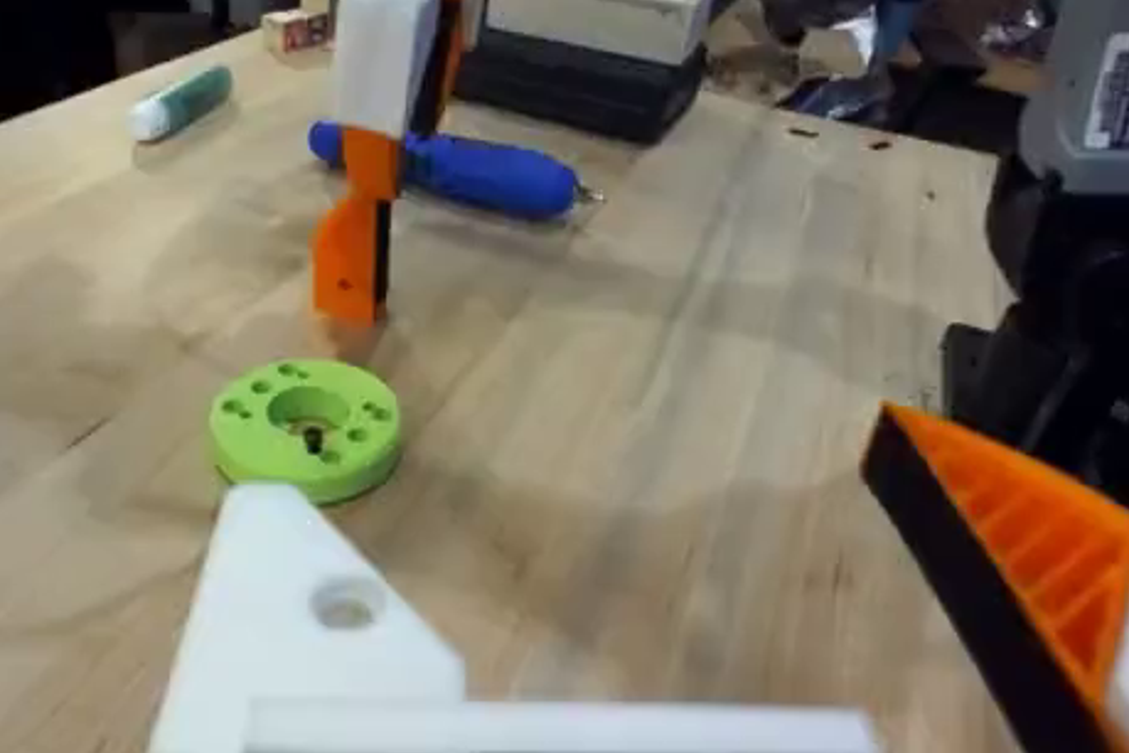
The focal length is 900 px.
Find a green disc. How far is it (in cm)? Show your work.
Position in the image: (303, 417)
Edge pixels: (212, 431), (399, 431)
Apparent size = 399 − 212 = 187 px
Real size ≈ 8.3 cm
Distance from the camera = focal length × real size ÷ apparent size = 900 × 8.3 ÷ 187 = 39.9 cm
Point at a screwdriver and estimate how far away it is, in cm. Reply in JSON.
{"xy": [500, 178], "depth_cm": 62.6}
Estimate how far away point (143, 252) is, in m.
0.56
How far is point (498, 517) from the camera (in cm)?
39.9
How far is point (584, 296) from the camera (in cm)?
56.6
